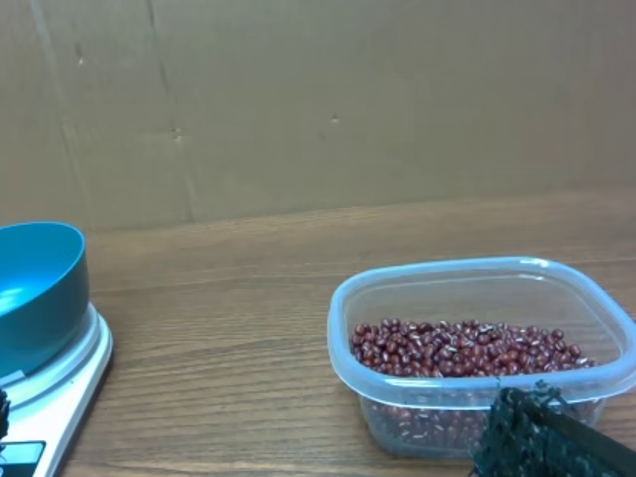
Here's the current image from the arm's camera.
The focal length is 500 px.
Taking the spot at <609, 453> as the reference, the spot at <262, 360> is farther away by 31.2 cm.
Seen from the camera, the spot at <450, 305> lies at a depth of 35.4 cm.
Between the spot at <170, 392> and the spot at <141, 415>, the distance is 2.7 cm.
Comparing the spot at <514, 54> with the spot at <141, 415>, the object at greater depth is the spot at <514, 54>.
